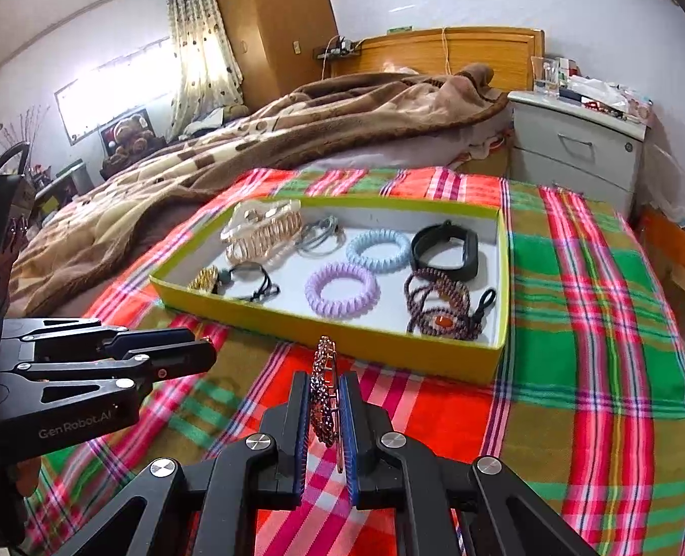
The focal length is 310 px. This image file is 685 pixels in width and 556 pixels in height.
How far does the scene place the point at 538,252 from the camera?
0.764 ft

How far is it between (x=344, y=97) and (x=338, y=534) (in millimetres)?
1424

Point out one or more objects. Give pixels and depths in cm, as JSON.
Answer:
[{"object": "tray", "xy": [404, 356], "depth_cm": 16.2}, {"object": "pink rhinestone hair clip", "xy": [322, 393], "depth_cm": 11.3}]

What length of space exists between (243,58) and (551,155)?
2.24 m

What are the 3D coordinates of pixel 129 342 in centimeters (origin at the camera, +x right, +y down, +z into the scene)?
(-11.8, 3.4, 14.1)

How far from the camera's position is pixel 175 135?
6.591 feet

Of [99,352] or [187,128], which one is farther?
[187,128]

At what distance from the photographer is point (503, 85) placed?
0.94 metres

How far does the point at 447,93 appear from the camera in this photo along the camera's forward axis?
74.4 cm

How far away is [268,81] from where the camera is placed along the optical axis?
5.797ft

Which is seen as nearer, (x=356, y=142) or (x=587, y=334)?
(x=587, y=334)

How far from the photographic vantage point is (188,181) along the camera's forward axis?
25.31 inches

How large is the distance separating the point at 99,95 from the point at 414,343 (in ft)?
9.58

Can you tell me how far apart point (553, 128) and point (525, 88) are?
0.44m

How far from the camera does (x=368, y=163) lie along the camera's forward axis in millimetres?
602

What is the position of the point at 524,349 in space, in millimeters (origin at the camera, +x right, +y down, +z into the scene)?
(113, 41, 165)

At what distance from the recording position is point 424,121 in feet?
2.15

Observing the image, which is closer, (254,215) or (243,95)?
(254,215)
